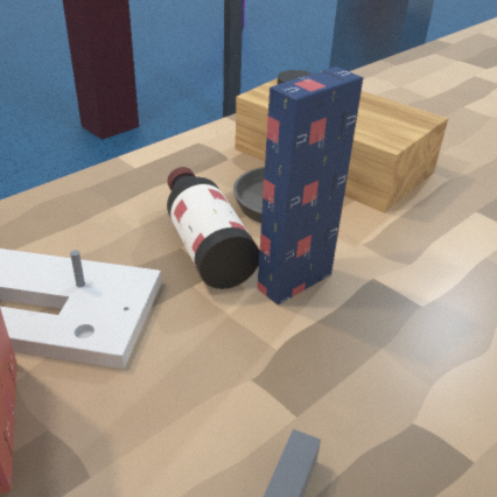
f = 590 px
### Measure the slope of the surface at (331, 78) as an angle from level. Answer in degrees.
0

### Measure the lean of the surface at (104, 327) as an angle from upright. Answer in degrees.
90

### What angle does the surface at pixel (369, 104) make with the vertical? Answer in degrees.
90

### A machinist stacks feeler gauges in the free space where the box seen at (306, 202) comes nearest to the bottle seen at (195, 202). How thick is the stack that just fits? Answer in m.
0.007

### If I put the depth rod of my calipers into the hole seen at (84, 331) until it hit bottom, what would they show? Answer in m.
0.007

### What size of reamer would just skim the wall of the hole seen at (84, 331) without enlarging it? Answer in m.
0.016

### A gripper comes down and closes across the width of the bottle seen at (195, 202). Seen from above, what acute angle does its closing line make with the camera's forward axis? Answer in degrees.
68

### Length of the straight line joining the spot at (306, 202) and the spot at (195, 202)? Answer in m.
0.120

